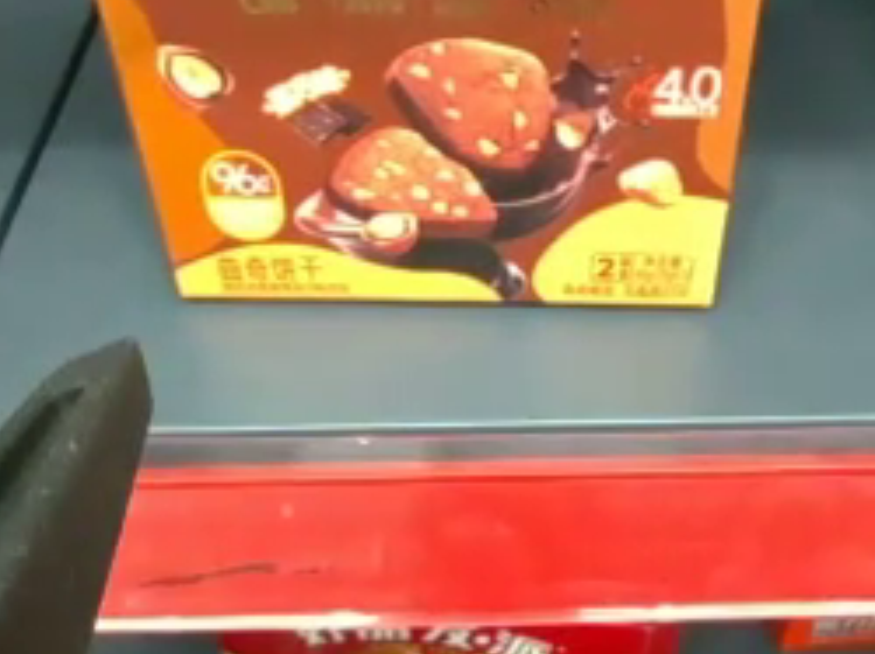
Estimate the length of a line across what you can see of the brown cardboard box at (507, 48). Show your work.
Physical size ~ 13.2 cm
Endpoints: (110, 48), (754, 48)
Size in the image = 754 - 110 = 644 px
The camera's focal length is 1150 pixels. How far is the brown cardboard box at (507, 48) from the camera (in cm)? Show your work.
Distance from the camera = focal length * physical size / size in the image = 1150 * 13.2 / 644 = 23.6 cm
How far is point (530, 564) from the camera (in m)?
0.264
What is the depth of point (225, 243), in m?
0.274
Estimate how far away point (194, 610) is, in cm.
26.8
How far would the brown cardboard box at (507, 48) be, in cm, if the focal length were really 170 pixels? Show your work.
Distance from the camera = focal length * physical size / size in the image = 170 * 13.2 / 644 = 3.5 cm
